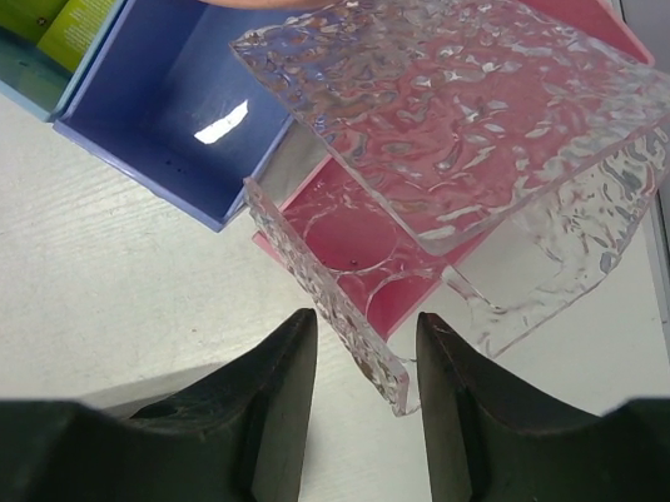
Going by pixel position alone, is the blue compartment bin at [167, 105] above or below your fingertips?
The blue compartment bin at [167, 105] appears above the fingertips in the camera image.
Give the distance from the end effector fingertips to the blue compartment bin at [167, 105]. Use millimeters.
Looks like 180 millimeters.
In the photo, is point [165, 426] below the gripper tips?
Yes.
